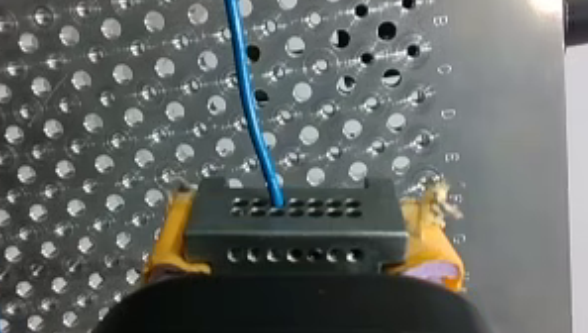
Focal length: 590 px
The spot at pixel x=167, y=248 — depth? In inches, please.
4.7
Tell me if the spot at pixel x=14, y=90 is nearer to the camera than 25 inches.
yes
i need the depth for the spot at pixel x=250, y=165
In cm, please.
28.4
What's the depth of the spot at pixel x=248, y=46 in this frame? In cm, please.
26.7
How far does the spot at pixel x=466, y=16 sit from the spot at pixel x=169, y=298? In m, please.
0.211
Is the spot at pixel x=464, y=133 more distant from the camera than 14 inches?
no
